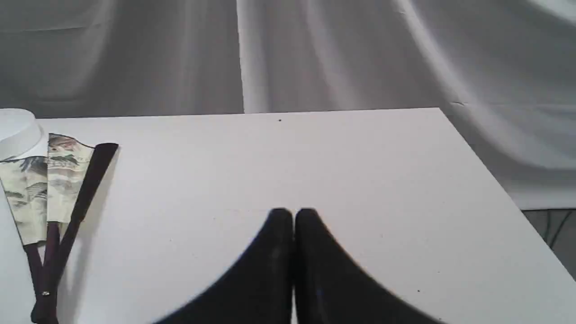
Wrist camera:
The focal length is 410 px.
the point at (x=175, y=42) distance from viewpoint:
140.2 centimeters.
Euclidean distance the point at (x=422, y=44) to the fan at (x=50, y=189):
121.3 centimeters.
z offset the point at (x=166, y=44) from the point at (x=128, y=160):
84.3 centimeters.
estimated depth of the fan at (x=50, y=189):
45.6 centimeters.
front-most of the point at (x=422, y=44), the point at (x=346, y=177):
The point at (x=346, y=177).
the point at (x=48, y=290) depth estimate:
33.6 centimeters.
